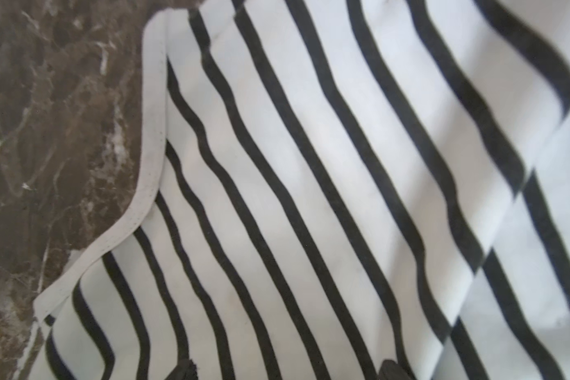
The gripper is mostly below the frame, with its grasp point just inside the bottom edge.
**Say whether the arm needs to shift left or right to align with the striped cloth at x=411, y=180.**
Right for the striped cloth at x=411, y=180.

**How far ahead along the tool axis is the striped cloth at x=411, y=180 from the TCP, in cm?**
Roughly 2.9cm.

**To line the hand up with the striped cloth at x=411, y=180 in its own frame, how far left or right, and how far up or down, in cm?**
It's 4.3cm to the right and 5.6cm up.

